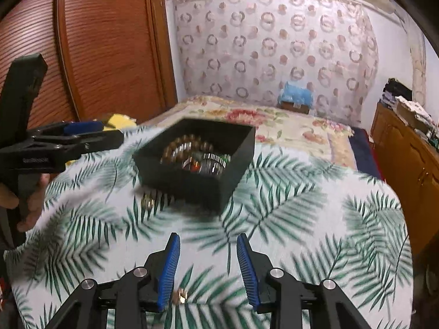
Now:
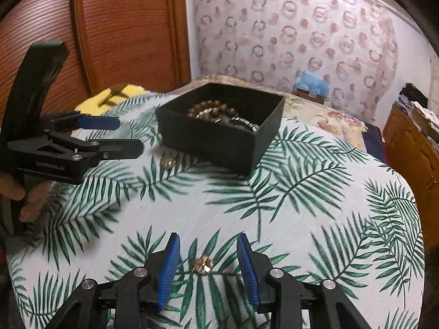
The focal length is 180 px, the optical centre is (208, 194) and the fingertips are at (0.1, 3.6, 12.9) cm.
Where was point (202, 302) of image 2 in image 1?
[180, 327]
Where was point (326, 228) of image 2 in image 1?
[297, 255]
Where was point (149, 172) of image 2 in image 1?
[131, 213]
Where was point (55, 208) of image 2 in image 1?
[53, 246]
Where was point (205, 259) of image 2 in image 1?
[180, 291]
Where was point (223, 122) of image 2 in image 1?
[196, 159]
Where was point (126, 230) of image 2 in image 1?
[115, 267]
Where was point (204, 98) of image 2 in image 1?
[179, 134]
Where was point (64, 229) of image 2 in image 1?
[62, 266]
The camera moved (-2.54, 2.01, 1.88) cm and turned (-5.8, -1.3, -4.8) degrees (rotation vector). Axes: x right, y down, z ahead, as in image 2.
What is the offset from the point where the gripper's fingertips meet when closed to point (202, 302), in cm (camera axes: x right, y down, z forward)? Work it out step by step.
Match in image 1: (180, 327)
Lens distortion: too large to triangulate
Estimated depth ≈ 11.5 cm
Right of the camera ≈ -0.5 cm
Down from the camera ≈ 7.9 cm
Offset = (right, down, depth) - fingertips = (-0.5, 7.9, 11.5) - (0.1, 3.6, 12.9) = (-0.6, 4.3, -1.4) cm
Between the fingers? no
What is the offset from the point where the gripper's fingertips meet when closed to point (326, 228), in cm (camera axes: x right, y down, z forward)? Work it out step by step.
Match in image 1: (297, 255)
Lens distortion: too large to triangulate
Estimated depth ≈ 14.4 cm
Right of the camera ≈ 11.4 cm
Down from the camera ≈ 3.3 cm
Offset = (right, down, depth) - fingertips = (11.4, 3.3, 14.4) - (0.1, 3.6, 12.9) = (11.3, -0.3, 1.5) cm
Between the fingers? no
